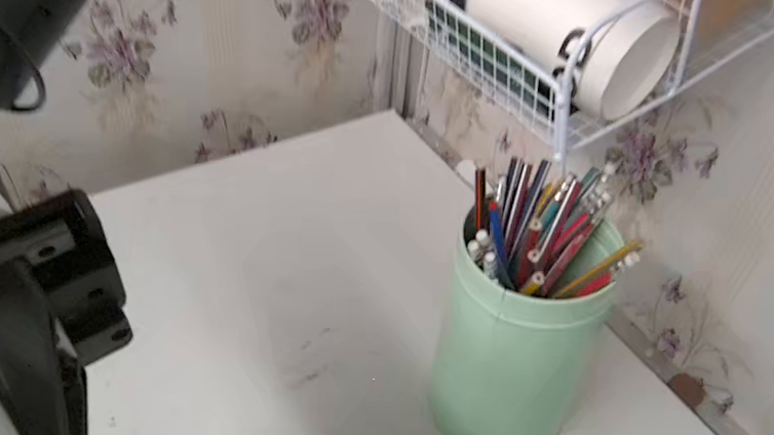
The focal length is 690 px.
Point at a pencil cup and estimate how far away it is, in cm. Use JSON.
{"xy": [514, 348], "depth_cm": 42.4}
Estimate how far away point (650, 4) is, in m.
0.371
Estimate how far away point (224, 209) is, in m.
0.682
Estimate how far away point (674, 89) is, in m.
0.419
